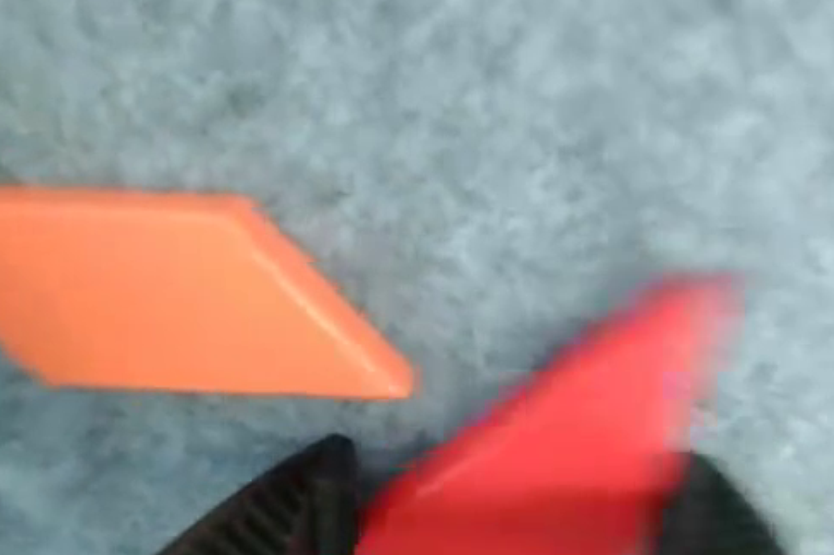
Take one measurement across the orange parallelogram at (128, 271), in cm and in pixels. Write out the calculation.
Real size ≈ 2.7 cm
Endpoints: (123, 387), (133, 191)
Apparent size = √((133 − 123)² + (387 − 191)²) = 196 px
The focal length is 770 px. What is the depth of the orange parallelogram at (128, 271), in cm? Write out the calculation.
Depth = focal length × real size / apparent size = 770 × 2.7 / 196 = 10.6 cm
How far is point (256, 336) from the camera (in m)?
0.101
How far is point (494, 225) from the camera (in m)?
0.103
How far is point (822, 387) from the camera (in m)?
0.111
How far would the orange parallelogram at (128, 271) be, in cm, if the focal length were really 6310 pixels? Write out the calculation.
Depth = focal length × real size / apparent size = 6310 × 2.7 / 196 = 86.9 cm
